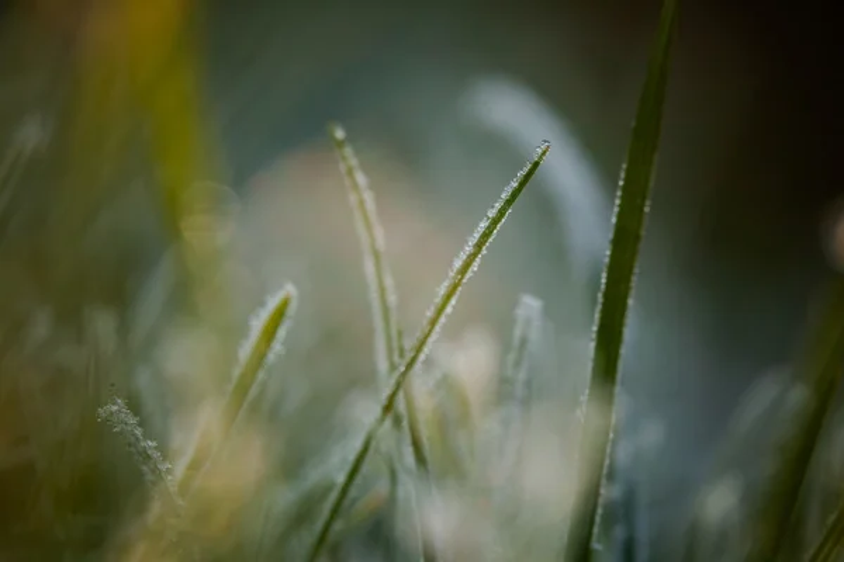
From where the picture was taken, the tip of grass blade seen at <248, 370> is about 14 cm away.
